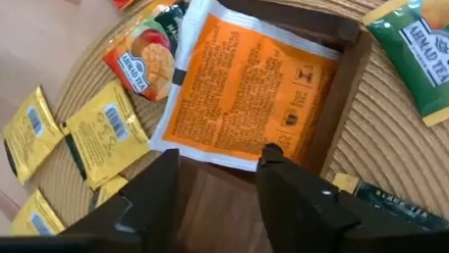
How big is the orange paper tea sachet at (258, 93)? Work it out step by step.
Physical size ~ 6.6 cm
Opposite edges: (175, 71), (319, 110)
Apparent size = sqrt((319 - 175)**2 + (110 - 71)**2) = 149 px
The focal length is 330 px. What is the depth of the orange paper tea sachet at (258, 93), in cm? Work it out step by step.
Distance from the camera = focal length * physical size / apparent size = 330 * 6.6 / 149 = 14.6 cm
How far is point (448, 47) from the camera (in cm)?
15.6
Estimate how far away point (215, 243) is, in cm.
21.2
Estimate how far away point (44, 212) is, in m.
0.286
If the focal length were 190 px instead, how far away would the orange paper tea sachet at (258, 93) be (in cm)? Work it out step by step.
Distance from the camera = focal length * physical size / apparent size = 190 * 6.6 / 149 = 8.4 cm
